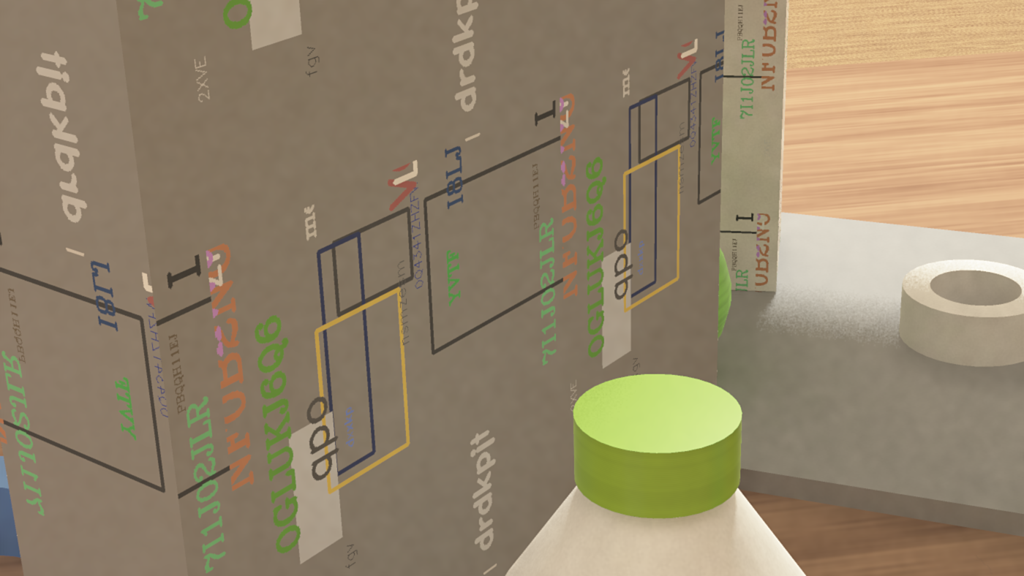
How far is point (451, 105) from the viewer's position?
0.36m

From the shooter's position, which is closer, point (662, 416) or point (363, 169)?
point (662, 416)

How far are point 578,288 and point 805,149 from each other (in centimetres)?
43.6

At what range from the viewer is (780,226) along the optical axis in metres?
0.72

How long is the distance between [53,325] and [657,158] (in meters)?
0.17

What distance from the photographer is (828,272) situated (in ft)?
2.21

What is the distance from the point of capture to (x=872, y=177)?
0.80m

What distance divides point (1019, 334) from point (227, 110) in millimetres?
364

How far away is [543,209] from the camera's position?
40.2 centimetres

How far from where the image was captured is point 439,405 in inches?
15.21

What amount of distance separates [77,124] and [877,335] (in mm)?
382

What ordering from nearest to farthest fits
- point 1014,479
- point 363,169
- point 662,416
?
point 662,416 < point 363,169 < point 1014,479

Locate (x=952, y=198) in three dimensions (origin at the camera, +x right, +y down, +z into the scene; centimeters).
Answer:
(19.9, -4.0, 76.7)

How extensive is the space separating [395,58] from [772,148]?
1.023ft

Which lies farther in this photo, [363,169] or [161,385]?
[363,169]

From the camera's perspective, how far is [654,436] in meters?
0.29

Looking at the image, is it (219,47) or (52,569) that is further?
(52,569)

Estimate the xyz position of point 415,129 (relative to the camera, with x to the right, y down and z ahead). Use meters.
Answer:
(-0.020, -0.033, 0.357)

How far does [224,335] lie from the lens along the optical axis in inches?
12.81

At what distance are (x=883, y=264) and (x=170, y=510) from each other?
16.37 inches

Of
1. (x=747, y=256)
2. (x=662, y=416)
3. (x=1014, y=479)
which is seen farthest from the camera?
(x=747, y=256)

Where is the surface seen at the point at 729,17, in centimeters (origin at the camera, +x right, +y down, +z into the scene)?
(7.9, -9.8, 61.7)

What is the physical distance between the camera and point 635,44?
0.42 m
